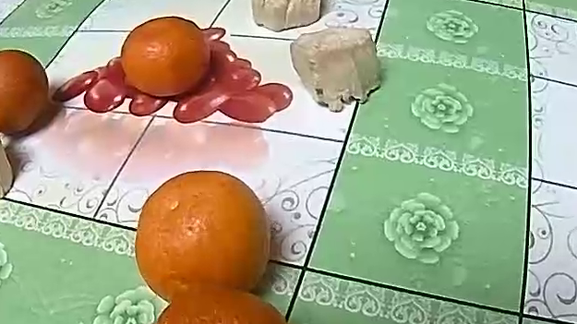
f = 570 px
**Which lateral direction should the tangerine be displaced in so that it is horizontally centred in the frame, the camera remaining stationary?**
right

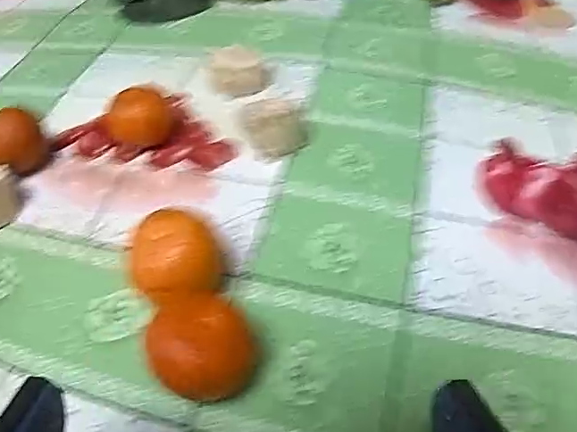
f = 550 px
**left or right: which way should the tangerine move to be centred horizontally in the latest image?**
right

